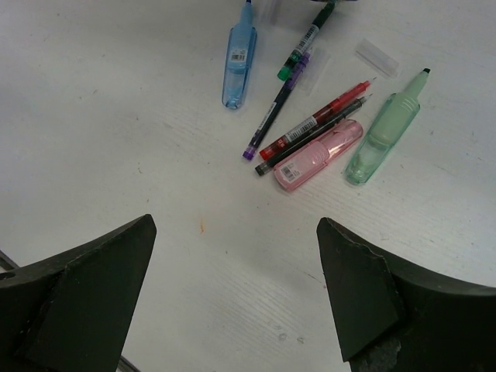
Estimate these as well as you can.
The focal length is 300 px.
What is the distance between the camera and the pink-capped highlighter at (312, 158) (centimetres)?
26.1cm
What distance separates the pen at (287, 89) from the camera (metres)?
0.282m
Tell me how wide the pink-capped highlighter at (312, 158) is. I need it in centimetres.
2.4cm
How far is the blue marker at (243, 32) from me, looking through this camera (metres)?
0.294m
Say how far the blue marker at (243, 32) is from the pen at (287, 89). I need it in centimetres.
7.3cm
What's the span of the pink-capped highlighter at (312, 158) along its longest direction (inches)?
3.4in
